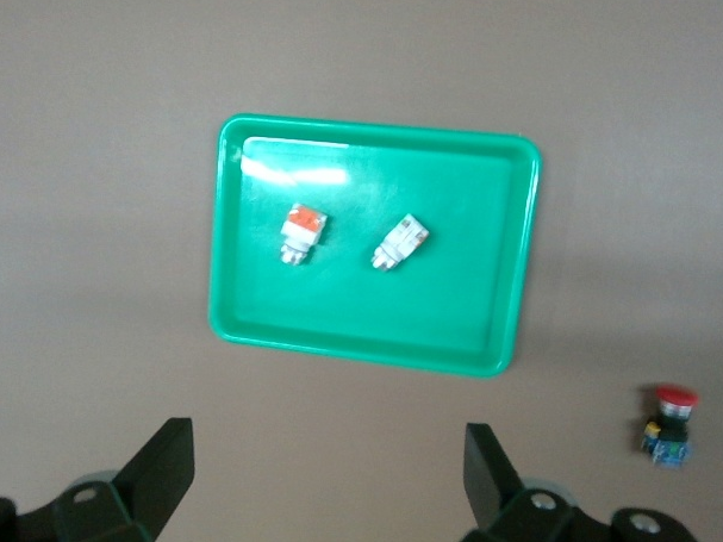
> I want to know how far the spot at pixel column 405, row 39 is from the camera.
about 479mm
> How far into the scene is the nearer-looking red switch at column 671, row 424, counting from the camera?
about 478mm
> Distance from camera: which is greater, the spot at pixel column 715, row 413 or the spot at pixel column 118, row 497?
the spot at pixel column 715, row 413
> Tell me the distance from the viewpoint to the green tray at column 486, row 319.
about 510mm
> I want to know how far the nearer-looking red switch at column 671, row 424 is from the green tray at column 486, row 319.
about 216mm
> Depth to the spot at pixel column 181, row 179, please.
about 529mm
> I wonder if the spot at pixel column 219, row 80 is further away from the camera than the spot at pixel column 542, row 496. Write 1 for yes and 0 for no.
1
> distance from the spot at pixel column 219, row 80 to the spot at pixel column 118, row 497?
about 488mm
